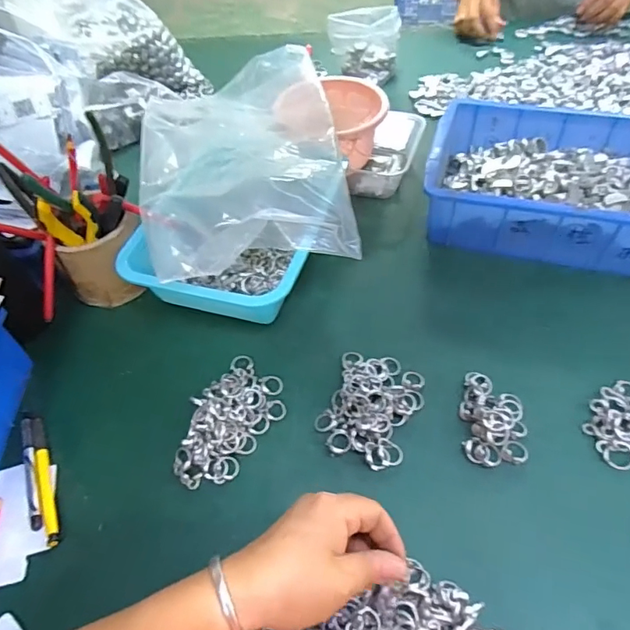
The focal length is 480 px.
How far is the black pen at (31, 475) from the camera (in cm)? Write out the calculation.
Edges: (26, 416), (36, 531)
True size across the line of sight ≈ 10.4 cm
Size in the image = √((36 − 26)² + (531 − 416)²) = 115 px
Distance = focal length × true size / size in the image = 480 × 10.4 / 115 = 43.4 cm
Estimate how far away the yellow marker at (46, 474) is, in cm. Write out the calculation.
Edges: (35, 417), (53, 546)
True size across the line of sight ≈ 11.7 cm
Size in the image = √((53 − 35)² + (546 − 417)²) = 130 px
Distance = focal length × true size / size in the image = 480 × 11.7 / 130 = 43.2 cm
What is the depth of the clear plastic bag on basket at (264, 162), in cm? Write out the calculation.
Edges: (284, 45), (330, 255)
True size across the line of sight ≈ 24.1 cm
Size in the image = √((330 − 284)² + (255 − 45)²) = 215 px
Distance = focal length × true size / size in the image = 480 × 24.1 / 215 = 53.8 cm
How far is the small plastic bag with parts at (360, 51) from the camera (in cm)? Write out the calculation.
Edges: (379, 6), (379, 86)
True size across the line of sight ≈ 13.7 cm
Size in the image = 86 − 6 = 80 px
Distance = focal length × true size / size in the image = 480 × 13.7 / 80 = 82.2 cm
